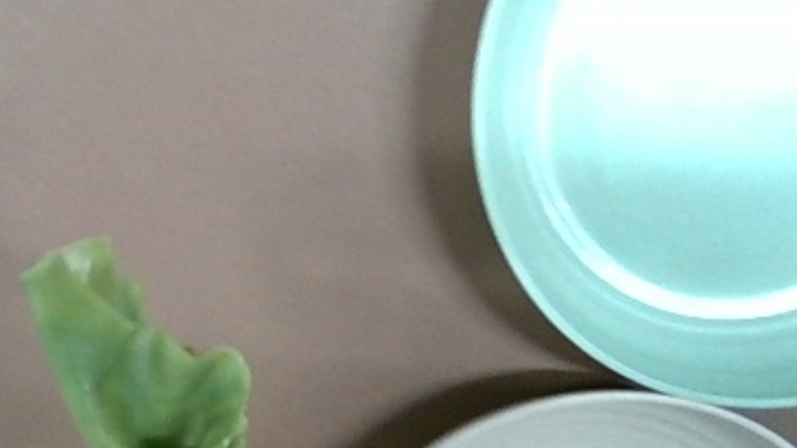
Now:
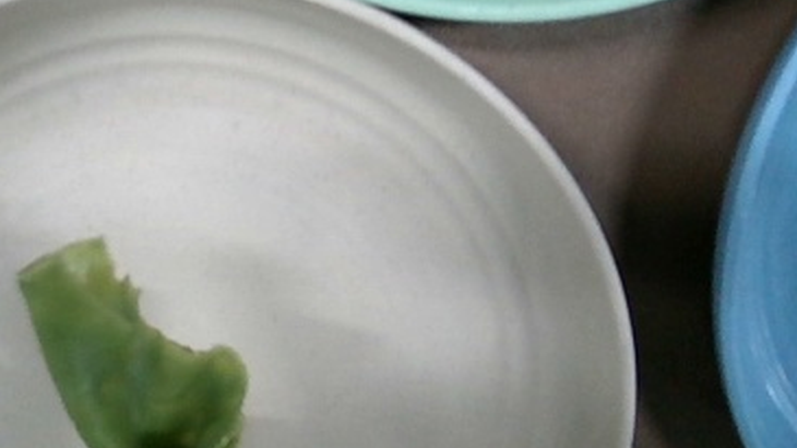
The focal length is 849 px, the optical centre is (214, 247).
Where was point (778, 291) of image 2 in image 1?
out of view
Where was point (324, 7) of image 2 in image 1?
[680, 403]
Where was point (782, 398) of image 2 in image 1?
out of view
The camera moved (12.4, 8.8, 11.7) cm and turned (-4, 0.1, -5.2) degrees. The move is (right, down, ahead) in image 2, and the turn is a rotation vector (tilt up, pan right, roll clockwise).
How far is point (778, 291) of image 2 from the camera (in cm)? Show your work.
Same point in image 1: out of view, so can't triangulate
Depth ~ 18.2 cm
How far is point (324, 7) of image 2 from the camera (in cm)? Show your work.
Same point in image 1: (680, 403)
Lens distortion: small
Without the rotation = (680, 403) rotated by (4, -0.1, 5.2) degrees = (659, 383)
Parallax in y = 383 - 7 = 376 px
Pixels from centre = 383 - 247 = 136 px
Depth = (focal length * move down - pixels from centre * move ahead) / parallax = (849 * 8.8 - 136 * 11.7) / 376 = (7471.2 - 1591.2) / 376 = 5880 / 376 = 15.6 cm
